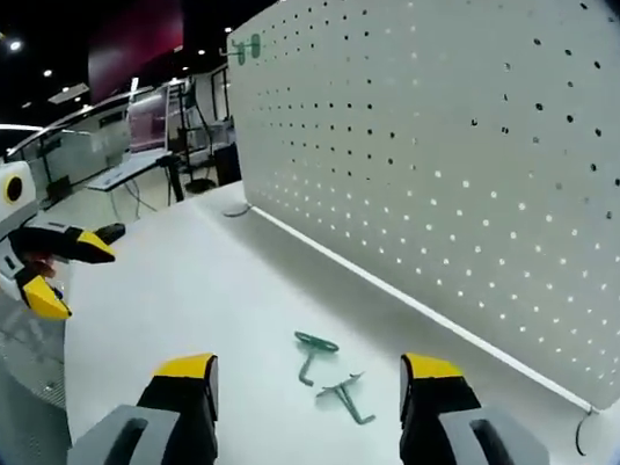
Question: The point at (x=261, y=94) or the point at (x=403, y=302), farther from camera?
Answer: Of the point at (x=261, y=94) and the point at (x=403, y=302), the camera is farther from the point at (x=261, y=94).

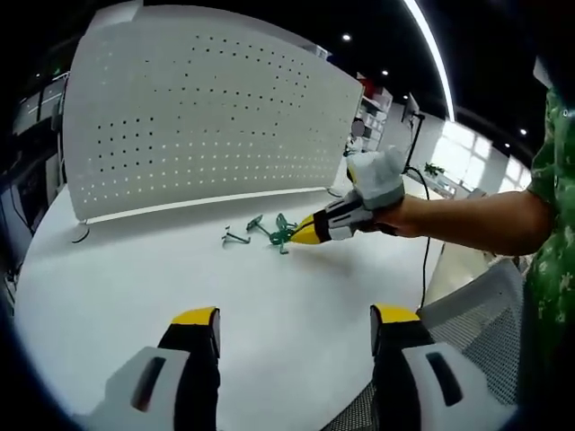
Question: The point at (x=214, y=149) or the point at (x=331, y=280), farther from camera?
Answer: Of the point at (x=214, y=149) and the point at (x=331, y=280), the camera is farther from the point at (x=214, y=149).

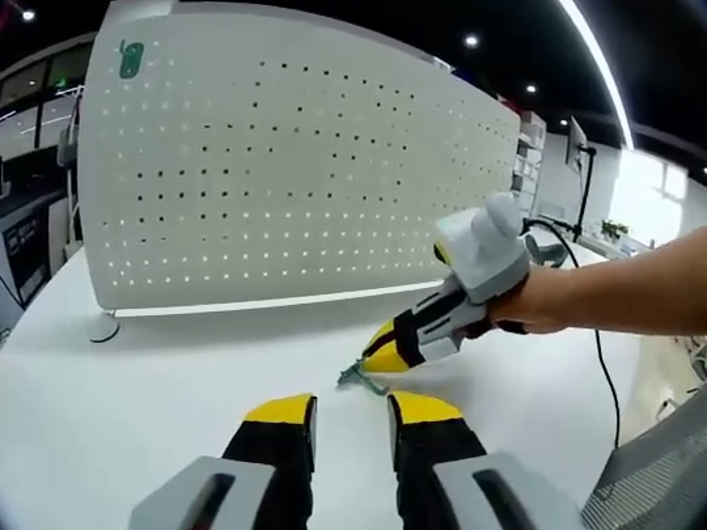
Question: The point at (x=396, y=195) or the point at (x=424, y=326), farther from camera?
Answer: Of the point at (x=396, y=195) and the point at (x=424, y=326), the camera is farther from the point at (x=396, y=195).

